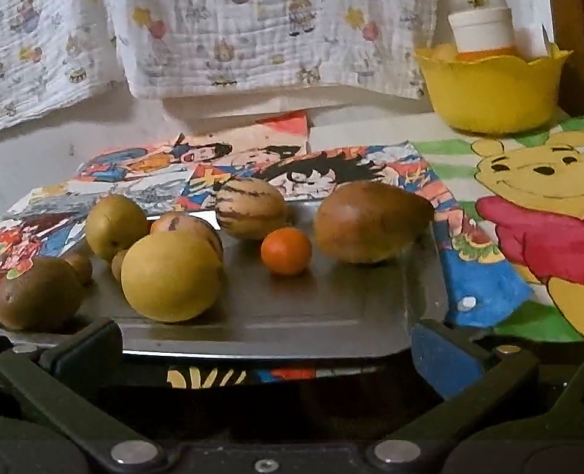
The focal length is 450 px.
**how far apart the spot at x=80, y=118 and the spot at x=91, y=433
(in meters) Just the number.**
0.756

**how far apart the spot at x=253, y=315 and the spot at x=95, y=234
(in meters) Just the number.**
0.159

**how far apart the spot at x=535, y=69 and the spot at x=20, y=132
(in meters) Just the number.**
0.828

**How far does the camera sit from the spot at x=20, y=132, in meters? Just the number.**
0.709

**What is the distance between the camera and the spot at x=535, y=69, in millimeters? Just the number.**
417

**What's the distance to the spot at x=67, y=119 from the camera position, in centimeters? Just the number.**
69.5

